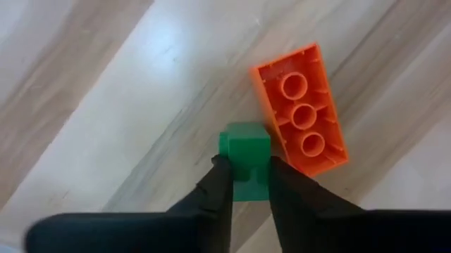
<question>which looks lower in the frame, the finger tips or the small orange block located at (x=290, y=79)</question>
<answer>the finger tips</answer>
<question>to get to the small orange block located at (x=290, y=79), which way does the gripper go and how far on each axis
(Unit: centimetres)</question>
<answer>right: 2.1, up: 4.0, forward: 1.8</answer>
